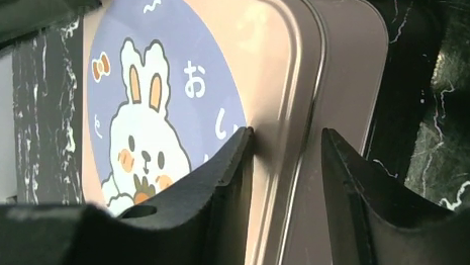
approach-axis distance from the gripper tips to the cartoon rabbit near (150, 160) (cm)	2
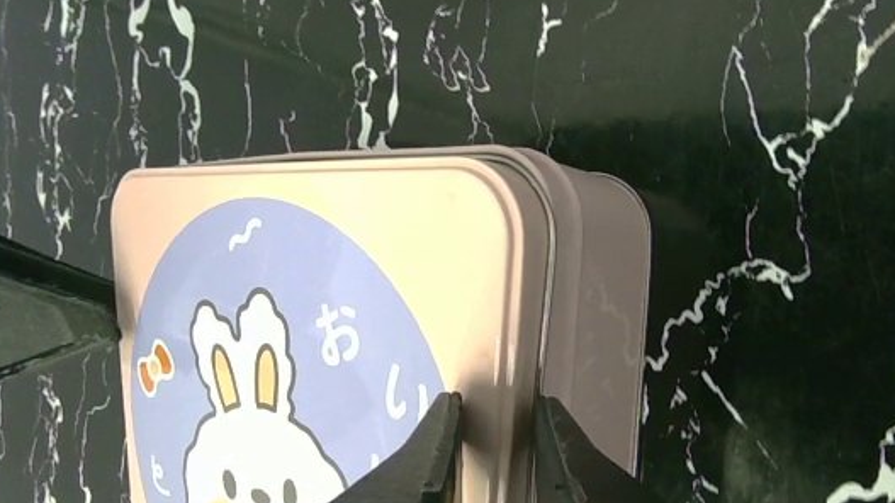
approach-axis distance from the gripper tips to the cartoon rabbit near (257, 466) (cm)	2
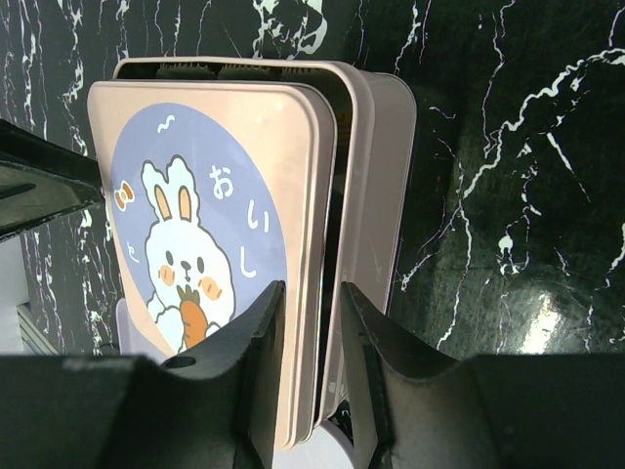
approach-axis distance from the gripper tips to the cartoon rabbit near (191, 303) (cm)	4
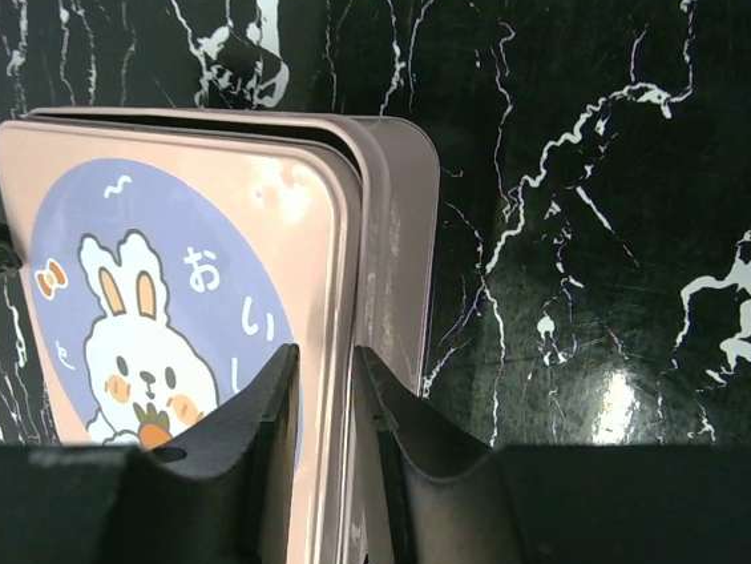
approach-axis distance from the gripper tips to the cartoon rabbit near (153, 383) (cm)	3
